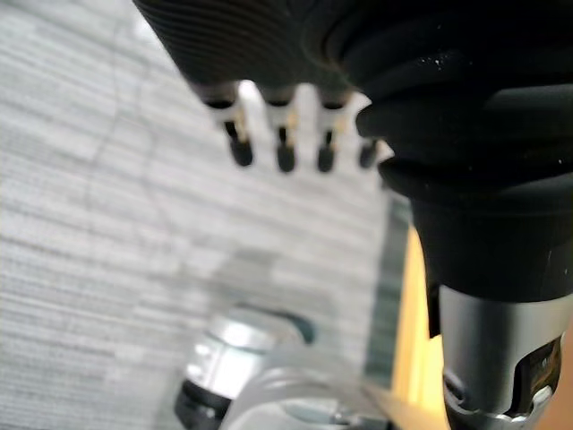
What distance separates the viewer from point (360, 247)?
0.656 m

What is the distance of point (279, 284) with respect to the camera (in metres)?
0.562

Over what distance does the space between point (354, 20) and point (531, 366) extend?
0.288 ft

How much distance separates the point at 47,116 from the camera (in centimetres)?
49.4

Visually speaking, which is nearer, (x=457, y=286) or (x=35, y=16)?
(x=457, y=286)

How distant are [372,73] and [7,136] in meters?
0.670

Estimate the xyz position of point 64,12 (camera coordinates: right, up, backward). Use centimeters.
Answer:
(-47.6, 43.5, -54.4)

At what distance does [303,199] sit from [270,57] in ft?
1.821

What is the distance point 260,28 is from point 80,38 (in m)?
0.721

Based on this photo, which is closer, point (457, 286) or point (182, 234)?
point (457, 286)

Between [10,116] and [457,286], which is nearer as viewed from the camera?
[457,286]

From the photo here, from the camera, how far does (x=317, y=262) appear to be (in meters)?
0.605

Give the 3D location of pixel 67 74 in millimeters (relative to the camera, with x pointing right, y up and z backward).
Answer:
(-445, 291, -522)

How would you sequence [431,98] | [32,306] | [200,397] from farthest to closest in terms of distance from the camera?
[32,306] → [200,397] → [431,98]

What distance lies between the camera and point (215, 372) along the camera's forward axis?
0.234 metres

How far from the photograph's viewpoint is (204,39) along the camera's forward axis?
75 mm

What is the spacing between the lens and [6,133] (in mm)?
464

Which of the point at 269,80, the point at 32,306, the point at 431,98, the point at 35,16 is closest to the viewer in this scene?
the point at 431,98

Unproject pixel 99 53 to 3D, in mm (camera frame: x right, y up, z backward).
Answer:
(-403, 351, -553)

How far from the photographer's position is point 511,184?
4.9cm

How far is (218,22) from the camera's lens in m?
0.069

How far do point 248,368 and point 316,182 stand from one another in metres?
0.491

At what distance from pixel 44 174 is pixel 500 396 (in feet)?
2.143
